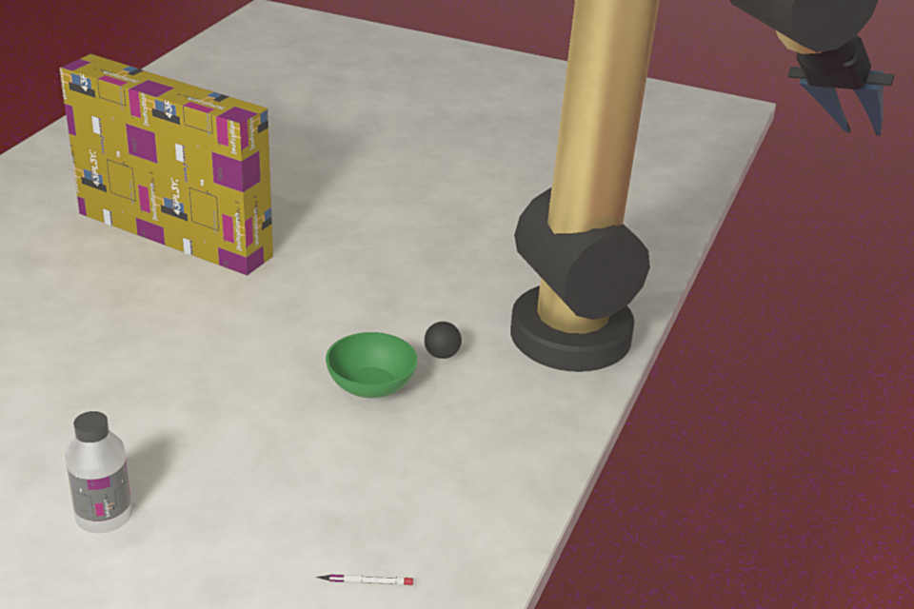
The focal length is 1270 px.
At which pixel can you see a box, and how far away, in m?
[170, 162], 1.533 m

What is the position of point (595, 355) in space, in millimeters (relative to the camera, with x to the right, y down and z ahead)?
(155, 57, 1415)

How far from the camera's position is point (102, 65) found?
5.134 ft

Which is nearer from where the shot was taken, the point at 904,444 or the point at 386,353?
the point at 386,353

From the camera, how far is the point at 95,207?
1644mm

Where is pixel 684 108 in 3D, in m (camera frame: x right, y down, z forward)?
(0.365, -0.315, 2.037)

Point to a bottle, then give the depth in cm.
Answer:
(97, 475), 114.3 cm

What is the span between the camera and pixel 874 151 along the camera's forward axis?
12.523 ft

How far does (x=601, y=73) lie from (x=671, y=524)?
1.35 m

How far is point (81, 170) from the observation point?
1623 millimetres

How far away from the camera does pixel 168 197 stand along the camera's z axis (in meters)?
1.56

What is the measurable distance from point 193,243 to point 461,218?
0.36 metres

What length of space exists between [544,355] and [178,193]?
1.630ft

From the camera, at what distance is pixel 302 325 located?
4.850 feet

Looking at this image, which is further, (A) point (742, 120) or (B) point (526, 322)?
(A) point (742, 120)

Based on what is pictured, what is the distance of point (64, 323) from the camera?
4.790ft

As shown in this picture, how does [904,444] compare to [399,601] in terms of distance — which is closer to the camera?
[399,601]

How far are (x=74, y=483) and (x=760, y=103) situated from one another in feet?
4.39

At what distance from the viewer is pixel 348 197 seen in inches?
68.50
